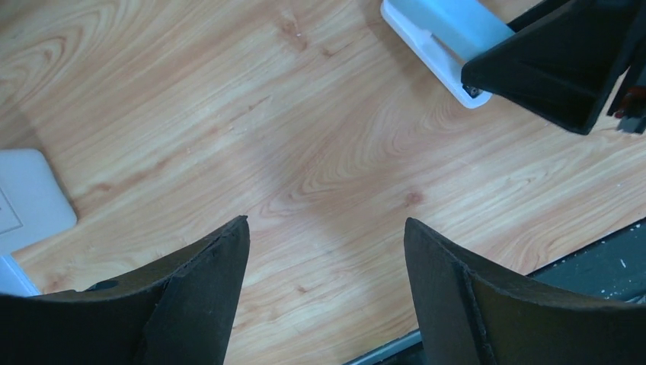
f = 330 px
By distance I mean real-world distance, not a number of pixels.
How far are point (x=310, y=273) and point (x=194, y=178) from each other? 13.3 centimeters.
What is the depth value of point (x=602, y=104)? 15.8 centimeters.
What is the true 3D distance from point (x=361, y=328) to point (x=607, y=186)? 25.2 centimeters.
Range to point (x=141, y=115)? 27.5 centimeters.
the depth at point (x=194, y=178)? 28.5 centimeters.
